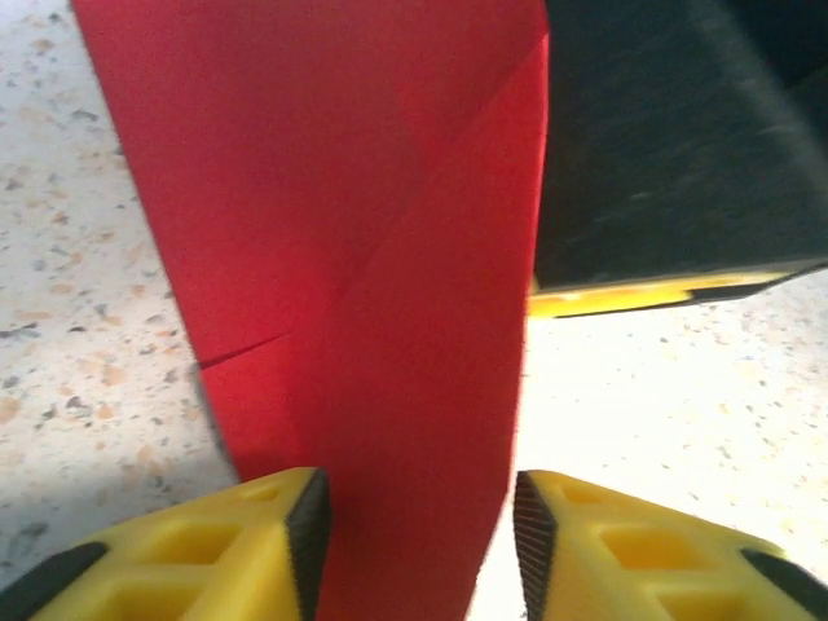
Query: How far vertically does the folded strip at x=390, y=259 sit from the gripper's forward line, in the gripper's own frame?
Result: 1.6 inches up
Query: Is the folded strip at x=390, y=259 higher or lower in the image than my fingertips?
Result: higher
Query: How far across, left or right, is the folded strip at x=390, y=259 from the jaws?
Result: 0.2 inches left
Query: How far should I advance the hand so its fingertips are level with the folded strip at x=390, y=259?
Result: 0.5 inches
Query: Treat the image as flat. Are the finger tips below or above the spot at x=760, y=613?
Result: above
